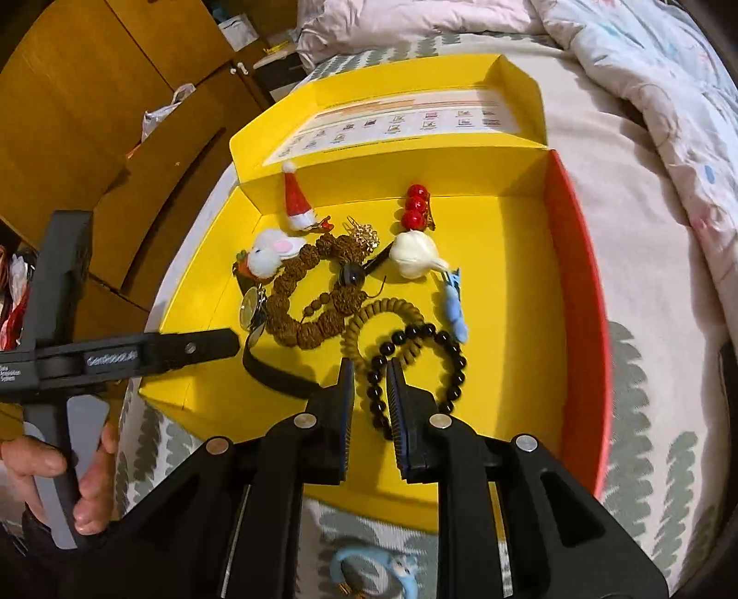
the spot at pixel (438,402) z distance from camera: 0.16 m
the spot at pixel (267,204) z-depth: 0.31 m
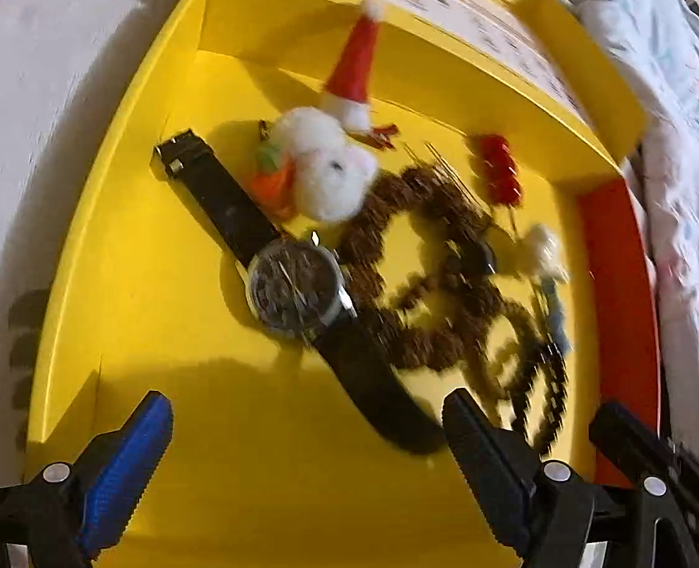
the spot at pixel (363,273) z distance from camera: 0.16 m
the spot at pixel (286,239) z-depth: 0.15 m
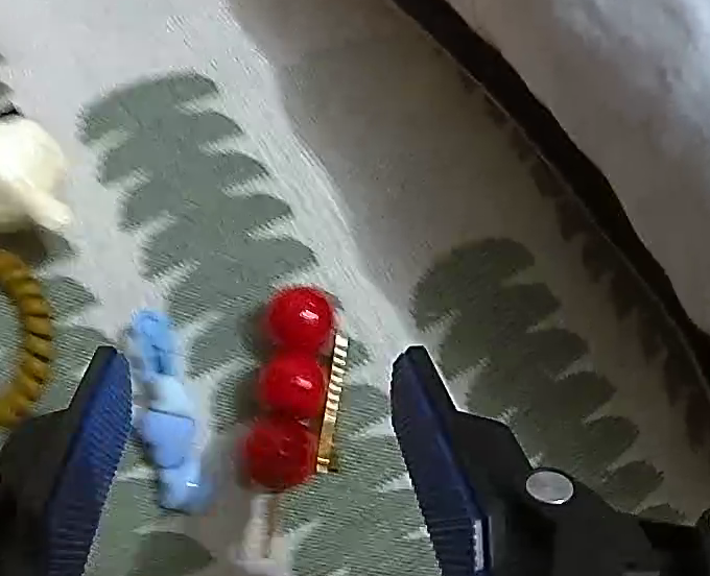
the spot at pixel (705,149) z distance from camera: 0.12 m
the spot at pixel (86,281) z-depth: 0.18 m
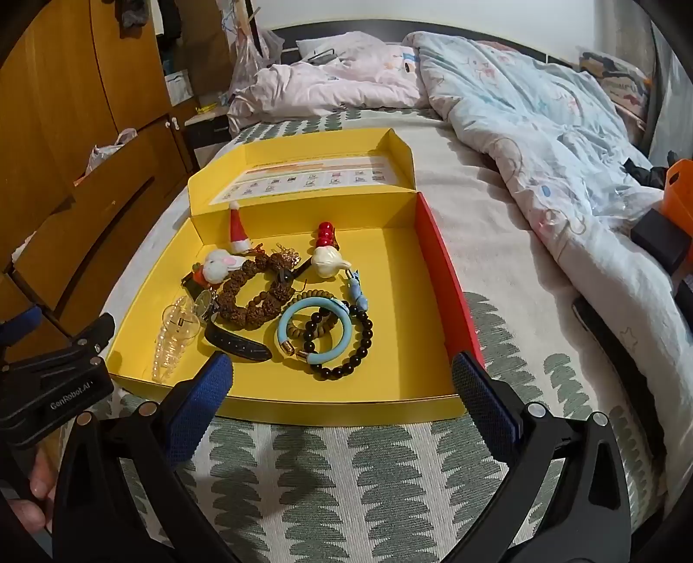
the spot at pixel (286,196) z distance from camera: 0.34 m
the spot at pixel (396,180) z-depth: 0.35 m
